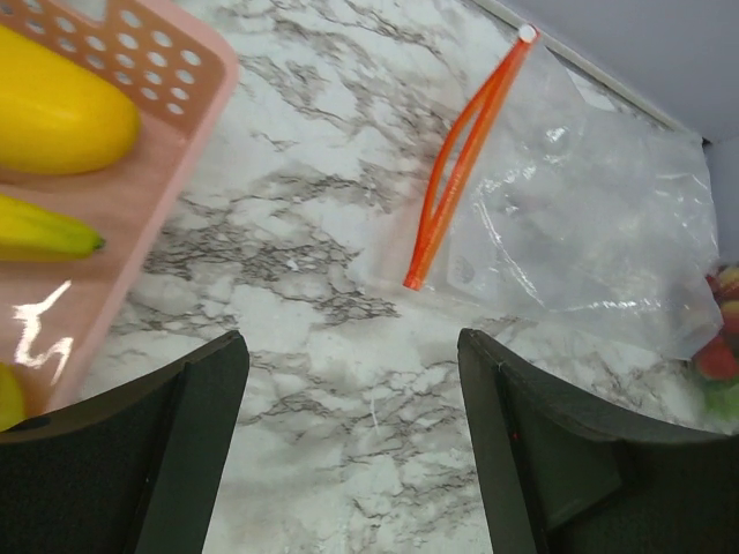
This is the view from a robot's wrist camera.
Which way is the orange zip strip, left or right of the gripper jaws? Tell me briefly.
Answer:
Looks like right.
What's the left-right separation from the fingertips to the banana near <35, 233>? Tell me briefly.
Answer:
I'd say 13.0 cm to the left.
With 54 cm more along my pointing direction, would I still be short of the orange zip strip?
Answer:
No.
